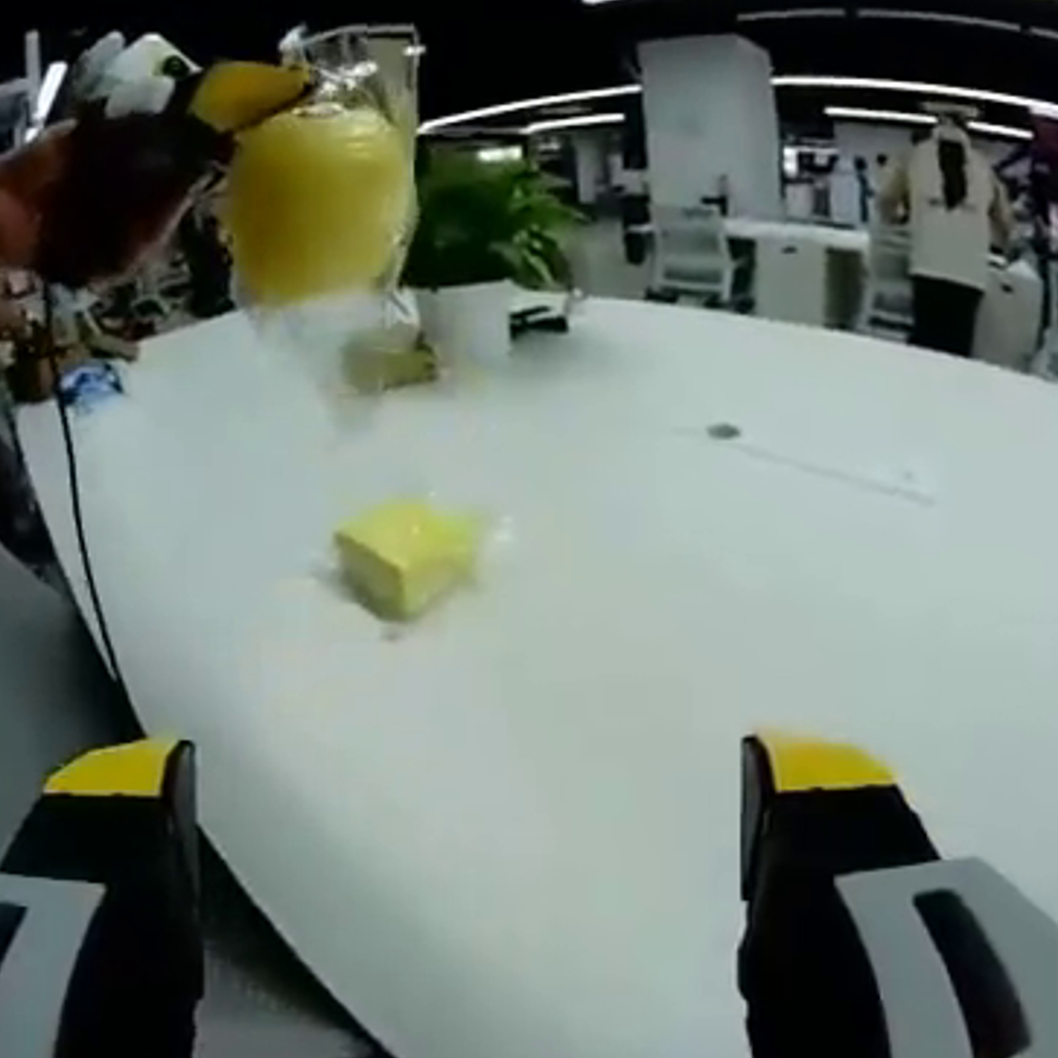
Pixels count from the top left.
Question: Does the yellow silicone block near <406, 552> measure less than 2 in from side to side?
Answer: nope

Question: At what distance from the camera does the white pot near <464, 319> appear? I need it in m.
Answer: 0.870 m

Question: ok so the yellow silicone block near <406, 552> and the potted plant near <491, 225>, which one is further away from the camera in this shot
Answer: the potted plant

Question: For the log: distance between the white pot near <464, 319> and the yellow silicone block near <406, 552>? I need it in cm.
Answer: 54.0 cm

